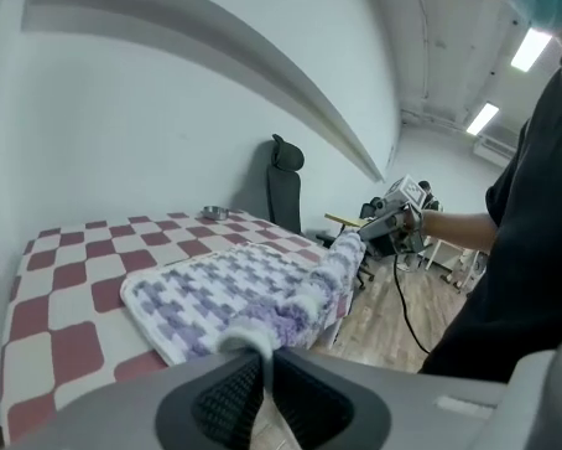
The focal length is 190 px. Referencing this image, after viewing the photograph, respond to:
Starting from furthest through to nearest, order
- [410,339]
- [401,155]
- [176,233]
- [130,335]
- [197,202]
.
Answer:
[401,155]
[410,339]
[197,202]
[176,233]
[130,335]

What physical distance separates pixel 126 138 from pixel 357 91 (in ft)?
5.475

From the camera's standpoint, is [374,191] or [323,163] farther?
[374,191]

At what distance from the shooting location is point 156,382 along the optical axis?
49 millimetres

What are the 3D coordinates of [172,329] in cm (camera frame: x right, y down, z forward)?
(-14.2, 13.4, 19.6)

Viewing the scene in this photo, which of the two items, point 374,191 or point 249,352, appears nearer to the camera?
point 249,352

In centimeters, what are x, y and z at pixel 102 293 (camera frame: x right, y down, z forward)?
(-28.4, 9.8, 20.7)

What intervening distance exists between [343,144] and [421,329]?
2.023 m

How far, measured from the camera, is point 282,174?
40.99 inches

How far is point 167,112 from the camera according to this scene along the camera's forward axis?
550 mm

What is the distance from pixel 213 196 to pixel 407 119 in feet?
16.163

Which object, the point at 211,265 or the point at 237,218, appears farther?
the point at 237,218

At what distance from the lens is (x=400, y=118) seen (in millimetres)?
3617

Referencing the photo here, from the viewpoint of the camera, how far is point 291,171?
1.148 m

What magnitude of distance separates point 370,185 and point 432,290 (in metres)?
2.184

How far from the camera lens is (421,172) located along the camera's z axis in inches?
146.56

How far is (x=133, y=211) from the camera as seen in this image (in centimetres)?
54.4

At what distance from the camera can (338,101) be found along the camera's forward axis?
117.8cm

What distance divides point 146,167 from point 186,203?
218 millimetres

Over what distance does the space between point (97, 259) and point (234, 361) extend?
404mm

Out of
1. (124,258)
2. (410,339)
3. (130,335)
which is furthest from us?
(410,339)

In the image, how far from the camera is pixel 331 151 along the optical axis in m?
1.680

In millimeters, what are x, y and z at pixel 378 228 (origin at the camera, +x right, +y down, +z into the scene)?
(194, 3, 357)
